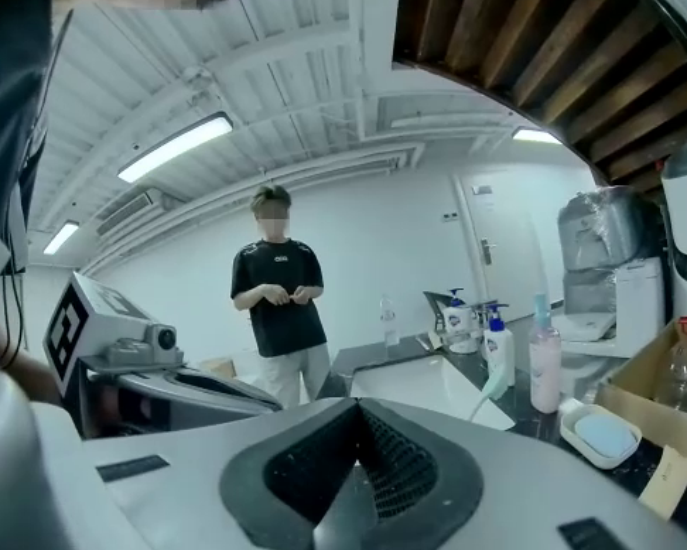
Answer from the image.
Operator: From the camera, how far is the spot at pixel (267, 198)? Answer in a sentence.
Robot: From the lens, the spot at pixel (267, 198) is about 46.7 inches away.
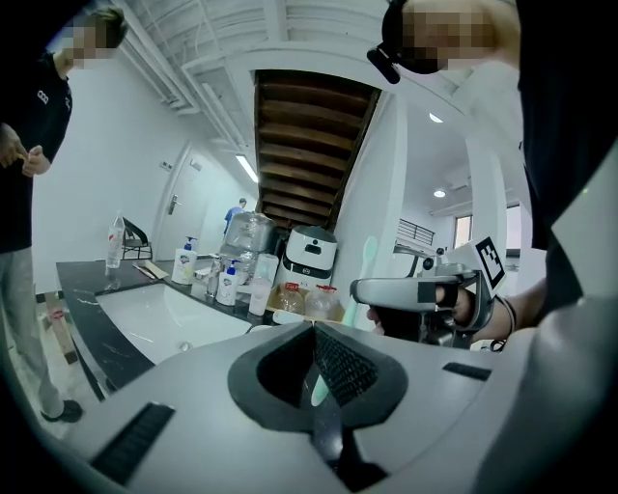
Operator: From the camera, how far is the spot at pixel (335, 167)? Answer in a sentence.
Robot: From the lens, the spot at pixel (335, 167) is about 66.2 inches away.
